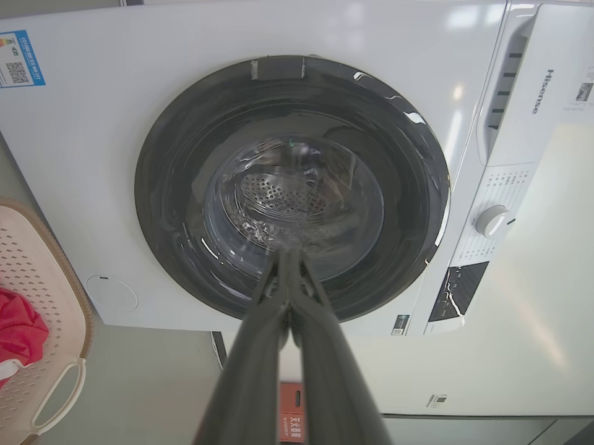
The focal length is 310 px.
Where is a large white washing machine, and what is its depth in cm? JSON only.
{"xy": [231, 130], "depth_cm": 45.9}
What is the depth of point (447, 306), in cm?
70.3
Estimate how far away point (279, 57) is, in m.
0.40
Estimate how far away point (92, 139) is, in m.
0.48
